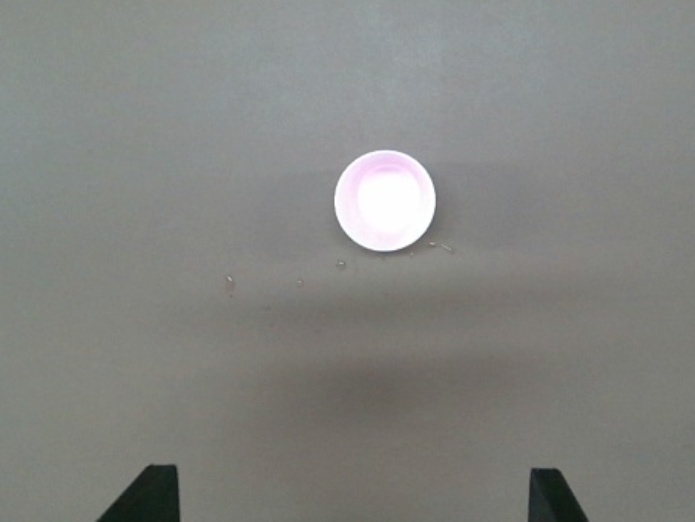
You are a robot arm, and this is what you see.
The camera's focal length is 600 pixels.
real distance the scale located at 326,359 to the surface at 660,103 = No scale in this image.
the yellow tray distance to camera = Can't see any yellow tray.
the cup depth (from camera) = 523 millimeters.
